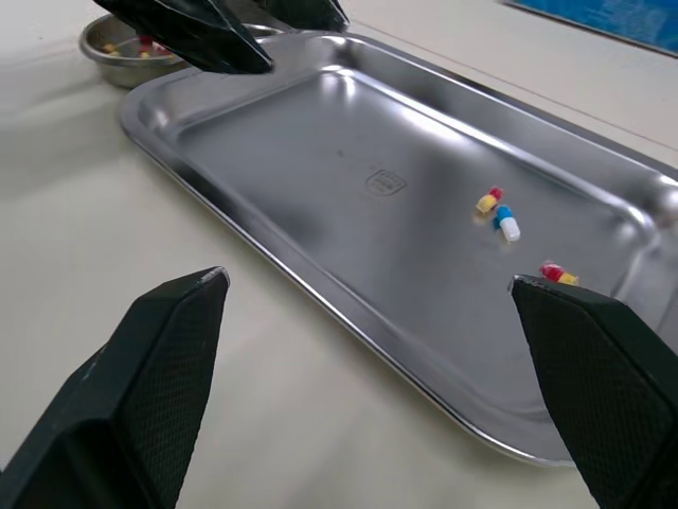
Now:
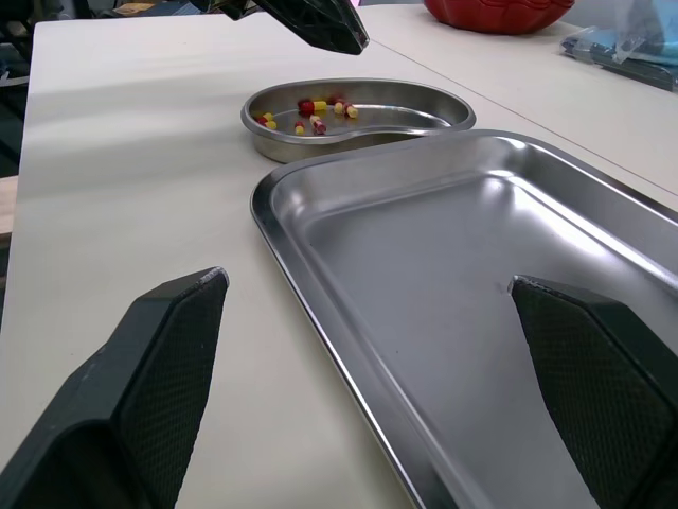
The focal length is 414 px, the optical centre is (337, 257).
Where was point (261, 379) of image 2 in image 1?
[169, 249]
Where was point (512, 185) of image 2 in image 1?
[343, 76]
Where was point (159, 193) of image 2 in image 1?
[20, 135]
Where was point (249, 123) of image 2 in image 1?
[93, 55]
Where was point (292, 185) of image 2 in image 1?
[154, 102]
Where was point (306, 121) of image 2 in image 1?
[149, 47]
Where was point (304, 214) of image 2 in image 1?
[169, 125]
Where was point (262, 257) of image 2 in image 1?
[143, 168]
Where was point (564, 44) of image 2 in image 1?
out of view
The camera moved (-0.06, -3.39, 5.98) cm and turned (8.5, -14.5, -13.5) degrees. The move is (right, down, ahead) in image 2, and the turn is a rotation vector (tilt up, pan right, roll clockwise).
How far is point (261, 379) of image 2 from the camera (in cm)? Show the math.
In image 1: (169, 249)
Lens distortion: small
With the camera's turn undone = (169, 249) rotated by (-8.5, 14.5, 13.5) degrees = (280, 284)
Shift in y = 284 − 379 = -95 px
Pixels from centre = 284 − 257 = 27 px
Depth = (focal length × move down − pixels from centre × move ahead) / shift = (414 × (-3.39) − 27 × 5.98) / (-95) = (-1403.46 − 161.46) / (-95) = -1564.92 / (-95) = 16.5 cm
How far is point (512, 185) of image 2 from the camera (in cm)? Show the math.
In image 1: (343, 76)
Lens distortion: small
With the camera's turn undone = (343, 76) rotated by (-8.5, 14.5, 13.5) degrees = (482, 157)
Shift in x = 482 − 512 = -30 px
Pixels from centre = 482 − 337 = 145 px
Depth = (focal length × move right − pixels from centre × move ahead) / shift = (414 × (-0.06) − 145 × 5.98) / (-30) = (-24.84 − 867.1) / (-30) = -891.94 / (-30) = 29.7 cm
